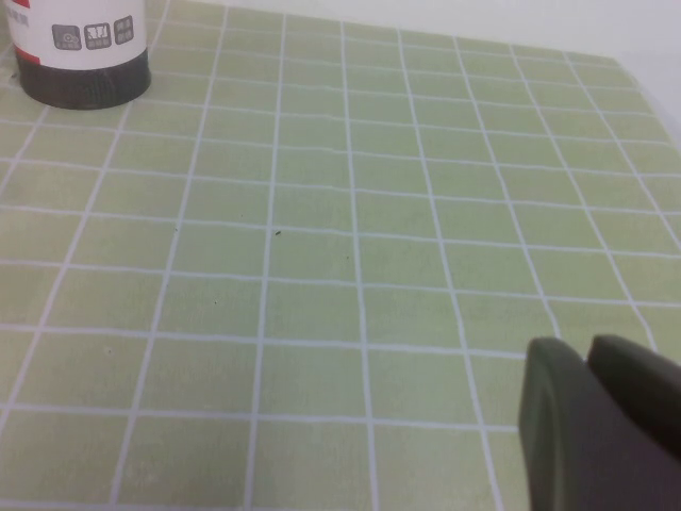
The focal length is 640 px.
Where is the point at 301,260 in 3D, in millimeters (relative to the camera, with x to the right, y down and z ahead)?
(-16, -4, 278)

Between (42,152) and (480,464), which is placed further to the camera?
(42,152)

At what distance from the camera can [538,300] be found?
0.280 meters

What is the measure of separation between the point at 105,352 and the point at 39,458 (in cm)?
4.3

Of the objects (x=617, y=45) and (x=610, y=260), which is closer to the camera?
(x=610, y=260)

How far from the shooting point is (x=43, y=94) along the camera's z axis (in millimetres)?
344

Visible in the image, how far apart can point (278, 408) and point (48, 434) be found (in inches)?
2.82

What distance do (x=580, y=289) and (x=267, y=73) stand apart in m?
0.233

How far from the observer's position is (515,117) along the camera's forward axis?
40.8 centimetres

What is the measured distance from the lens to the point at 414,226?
308mm

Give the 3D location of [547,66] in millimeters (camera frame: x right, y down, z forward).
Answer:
(153, -149, 478)

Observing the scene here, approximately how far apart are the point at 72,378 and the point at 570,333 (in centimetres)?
19.1

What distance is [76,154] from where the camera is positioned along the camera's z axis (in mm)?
315

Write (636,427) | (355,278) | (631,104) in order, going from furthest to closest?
(631,104) > (355,278) > (636,427)

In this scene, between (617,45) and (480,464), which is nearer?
(480,464)

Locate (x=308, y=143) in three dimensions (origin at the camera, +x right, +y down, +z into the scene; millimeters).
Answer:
(-17, -69, 352)

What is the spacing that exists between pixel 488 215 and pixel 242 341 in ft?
0.488

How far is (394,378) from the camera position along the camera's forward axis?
23.6 cm

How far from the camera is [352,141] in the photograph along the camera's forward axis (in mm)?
361

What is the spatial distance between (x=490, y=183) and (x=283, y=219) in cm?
11.9

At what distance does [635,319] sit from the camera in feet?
0.916

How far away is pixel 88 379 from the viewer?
8.61 inches

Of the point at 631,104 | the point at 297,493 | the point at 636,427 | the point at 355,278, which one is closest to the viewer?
the point at 636,427
